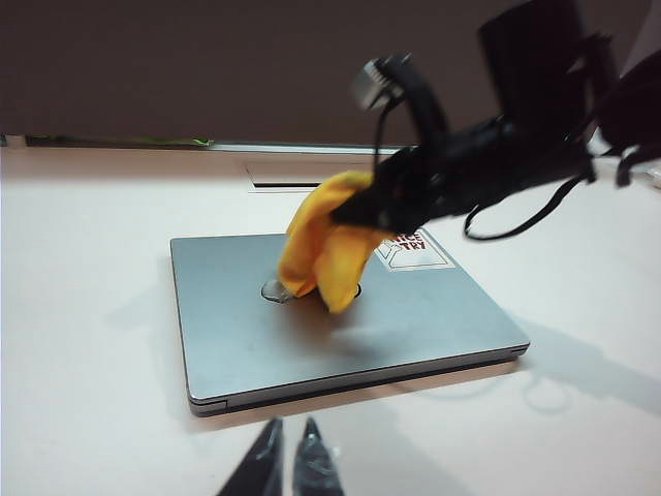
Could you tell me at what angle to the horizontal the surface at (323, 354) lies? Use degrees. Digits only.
1
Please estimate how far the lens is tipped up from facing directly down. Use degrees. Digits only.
58
